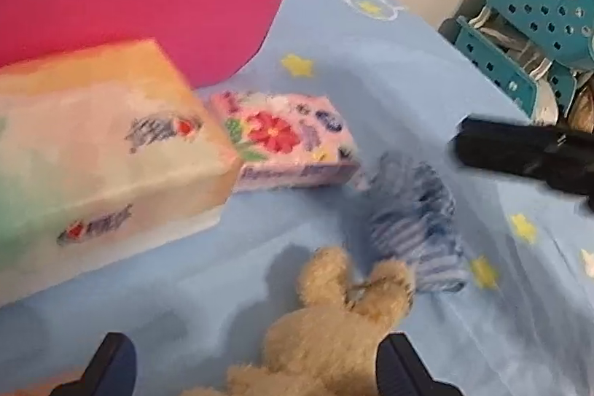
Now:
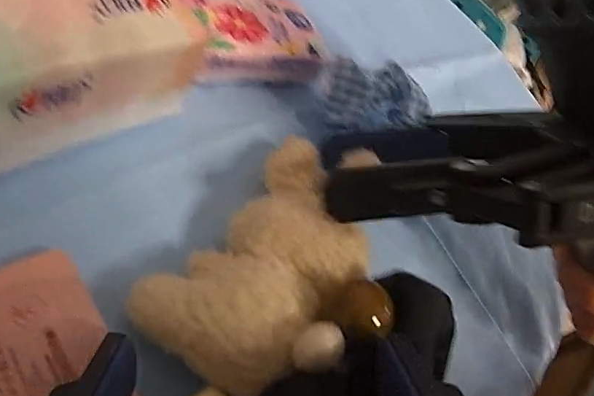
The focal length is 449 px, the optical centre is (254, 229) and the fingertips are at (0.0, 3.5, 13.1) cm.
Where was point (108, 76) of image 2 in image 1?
[146, 204]
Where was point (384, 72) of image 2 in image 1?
[416, 172]
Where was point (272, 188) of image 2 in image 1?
[305, 300]
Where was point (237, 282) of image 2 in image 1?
out of view
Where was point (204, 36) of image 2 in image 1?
[236, 156]
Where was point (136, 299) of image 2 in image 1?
out of view
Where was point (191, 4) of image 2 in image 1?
[223, 115]
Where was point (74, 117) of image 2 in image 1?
[116, 237]
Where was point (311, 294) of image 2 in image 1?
out of view
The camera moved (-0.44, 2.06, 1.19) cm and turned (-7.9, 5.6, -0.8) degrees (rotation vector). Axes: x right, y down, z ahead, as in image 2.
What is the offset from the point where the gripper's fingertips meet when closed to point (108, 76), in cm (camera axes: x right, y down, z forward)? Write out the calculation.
Same point in image 1: (146, 204)
Lens distortion: too large to triangulate
Depth: about 14.0 cm
Right of the camera: about -4.9 cm
Down from the camera: about -5.1 cm
Offset = (right, down, depth) - fingertips = (-4.9, -5.1, 14.0) - (0.0, 3.5, 13.1) = (-4.9, -8.6, 0.9) cm
Between the fingers? no
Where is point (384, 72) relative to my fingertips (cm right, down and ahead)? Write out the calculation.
Same point in image 1: (416, 172)
Lens distortion: too large to triangulate
Depth: about 21.6 cm
Right of the camera: about 6.8 cm
Down from the camera: about -8.1 cm
Offset = (right, down, depth) - fingertips = (6.8, -8.1, 21.6) - (0.0, 3.5, 13.1) = (6.8, -11.6, 8.5) cm
Between the fingers? no
